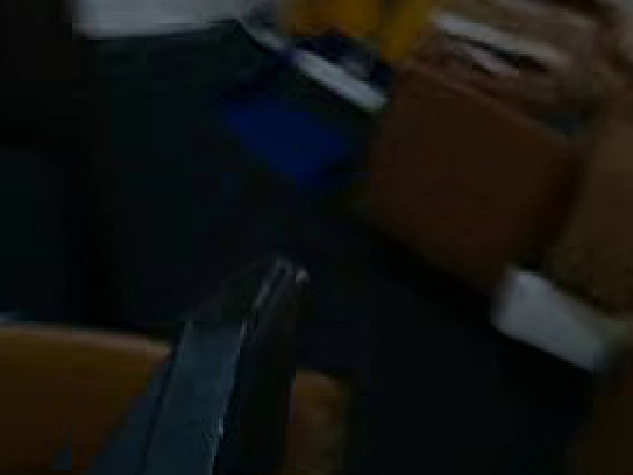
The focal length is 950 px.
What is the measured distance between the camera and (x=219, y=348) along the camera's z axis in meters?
0.091

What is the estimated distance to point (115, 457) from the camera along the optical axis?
0.264 ft

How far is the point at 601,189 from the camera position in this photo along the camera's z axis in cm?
112.8

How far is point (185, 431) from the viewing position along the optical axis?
0.081 meters

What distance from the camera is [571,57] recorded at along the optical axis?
116.3 cm
